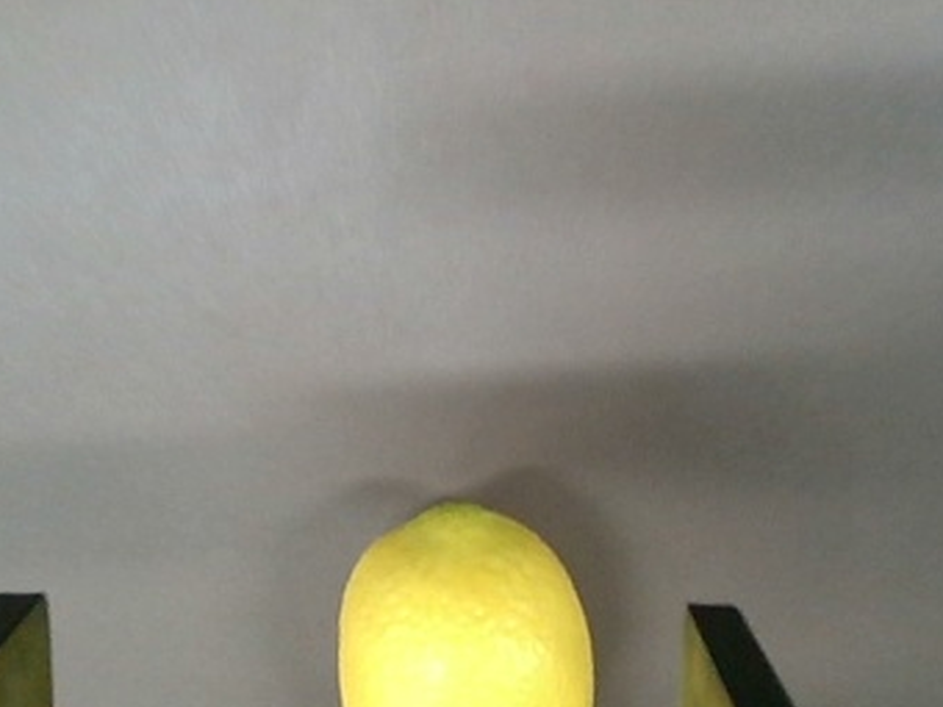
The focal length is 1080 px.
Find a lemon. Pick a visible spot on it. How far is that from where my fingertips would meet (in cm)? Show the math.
Where the fingertips would meet: at (368, 656), depth ≈ 16.4 cm
Lemon: at (467, 652), depth ≈ 22.9 cm
Forward = object depth - fingertip depth = 22.9 - 16.4 = 6.5 cm
Right of the fingertips ≈ 1.7 cm
Down from the fingertips ≈ 2.4 cm
Distance = sqrt(forward^2 + right^2 + down^2) = sqrt(6.5^2 + 1.7^2 + 2.4^2) = 7.1 cm
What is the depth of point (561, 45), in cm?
26.9
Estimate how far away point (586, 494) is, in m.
0.279
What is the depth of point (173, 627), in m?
0.291
